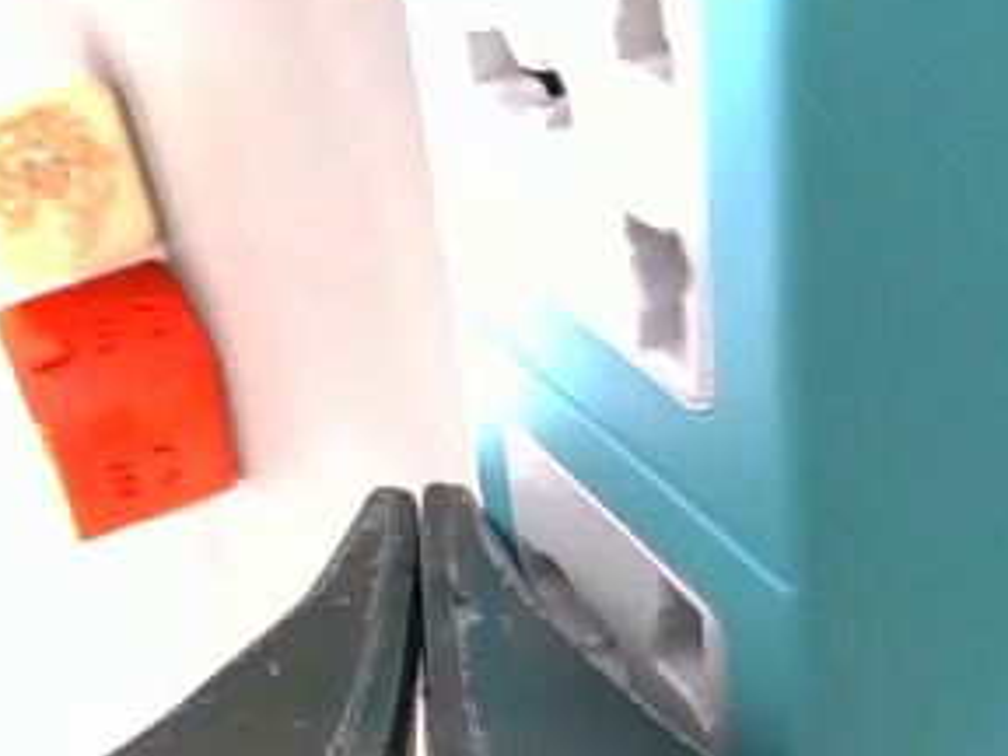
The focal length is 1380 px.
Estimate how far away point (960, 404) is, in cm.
8.4
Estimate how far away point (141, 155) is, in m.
0.434
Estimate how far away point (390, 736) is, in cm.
8.2
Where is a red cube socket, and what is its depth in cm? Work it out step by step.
Pixel: (117, 362)
Endpoints: (83, 281), (171, 509)
Size in the image = sqrt((171 - 83)^2 + (509 - 281)^2) = 244 px
Real size: about 8.0 cm
Depth = focal length * real size / size in the image = 1380 * 8.0 / 244 = 45.2 cm
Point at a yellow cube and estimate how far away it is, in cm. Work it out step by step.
Pixel: (61, 190)
Endpoints: (31, 101), (89, 274)
Size in the image = sqrt((89 - 31)^2 + (274 - 101)^2) = 182 px
Real size: about 5.6 cm
Depth = focal length * real size / size in the image = 1380 * 5.6 / 182 = 42.5 cm
